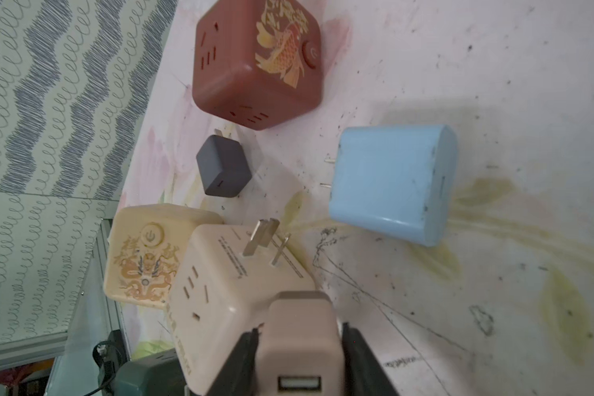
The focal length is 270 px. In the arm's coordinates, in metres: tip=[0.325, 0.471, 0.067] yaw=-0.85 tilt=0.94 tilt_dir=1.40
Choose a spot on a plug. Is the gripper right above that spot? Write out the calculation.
Plug: at (300, 351)
Where the gripper would land: (362, 321)
Gap right in the image ~ 0.012 m (measured in the arm's xy plane; from this camera angle, the point appears left of the landing spot)
Gap up in the image ~ 0.003 m
Image right, in the arm's axes = (cos(yaw), sin(yaw)) = (cos(-0.85), sin(-0.85)) = (0.660, -0.751)
Image up, in the arm's axes = (-sin(yaw), cos(yaw)) = (0.751, 0.660)
Move = gap right * image right + gap up * image up = 0.012 * (0.660, -0.751) + 0.003 * (0.751, 0.660) = (0.010, -0.007) m
Target = tip + move = (0.325, 0.471) + (0.010, -0.007) = (0.335, 0.464) m
Distance to move = sqrt(0.010**2 + (-0.007)**2) = 0.012 m
Lined up (within 0.02 m)? 0.012 < 0.02, so yes
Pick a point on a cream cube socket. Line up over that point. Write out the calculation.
Cream cube socket: at (224, 290)
Where the gripper would land: (362, 321)
Gap right in the image ~ -0.036 m
Gap up in the image ~ 0.015 m
Image right, in the arm's axes = (cos(yaw), sin(yaw)) = (cos(-0.85), sin(-0.85)) = (0.660, -0.751)
Image up, in the arm's axes = (-sin(yaw), cos(yaw)) = (0.751, 0.660)
Move = gap right * image right + gap up * image up = -0.036 * (0.660, -0.751) + 0.015 * (0.751, 0.660) = (-0.012, 0.037) m
Target = tip + move = (0.325, 0.471) + (-0.012, 0.037) = (0.313, 0.508) m
Distance to move = sqrt((-0.012)**2 + 0.037**2) = 0.039 m
Lined up to begin with (within 0.02 m)? 0.039 >= 0.02, so no
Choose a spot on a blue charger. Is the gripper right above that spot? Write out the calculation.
Blue charger: at (393, 182)
Where the gripper would land: (362, 321)
Gap right in the image ~ 0.031 m
Gap up in the image ~ 0.055 m
Image right, in the arm's axes = (cos(yaw), sin(yaw)) = (cos(-0.85), sin(-0.85)) = (0.660, -0.751)
Image up, in the arm's axes = (-sin(yaw), cos(yaw)) = (0.751, 0.660)
Move = gap right * image right + gap up * image up = 0.031 * (0.660, -0.751) + 0.055 * (0.751, 0.660) = (0.062, 0.013) m
Target = tip + move = (0.325, 0.471) + (0.062, 0.013) = (0.387, 0.484) m
Distance to move = sqrt(0.062**2 + 0.013**2) = 0.063 m
Lined up (within 0.02 m)? 0.063 >= 0.02, so no
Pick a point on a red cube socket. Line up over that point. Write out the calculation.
Red cube socket: at (257, 50)
Where the gripper would land: (362, 321)
Gap right in the image ~ -0.019 m
Gap up in the image ~ 0.118 m
Image right, in the arm's axes = (cos(yaw), sin(yaw)) = (cos(-0.85), sin(-0.85)) = (0.660, -0.751)
Image up, in the arm's axes = (-sin(yaw), cos(yaw)) = (0.751, 0.660)
Move = gap right * image right + gap up * image up = -0.019 * (0.660, -0.751) + 0.118 * (0.751, 0.660) = (0.076, 0.092) m
Target = tip + move = (0.325, 0.471) + (0.076, 0.092) = (0.401, 0.563) m
Distance to move = sqrt(0.076**2 + 0.092**2) = 0.119 m
Lined up to begin with (within 0.02 m)? 0.119 >= 0.02, so no
